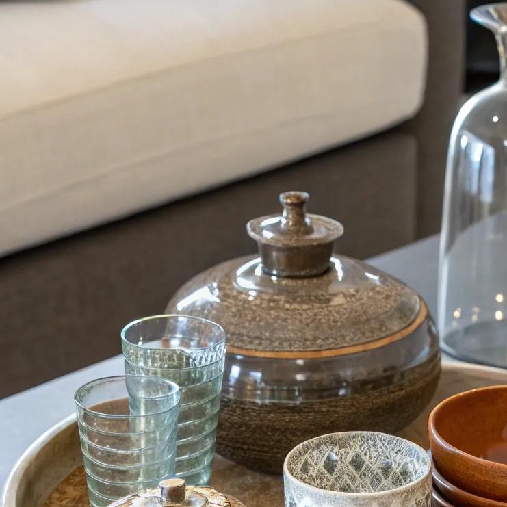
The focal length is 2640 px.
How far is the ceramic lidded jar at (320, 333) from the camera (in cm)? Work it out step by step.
Endpoints: (285, 191), (371, 430)
Physical span ~ 17.6 cm
Span in the image = sqrt((371 - 285)**2 + (430 - 191)**2) = 254 px
Distance from the camera = focal length * physical span / span in the image = 2640 * 17.6 / 254 = 182.9 cm
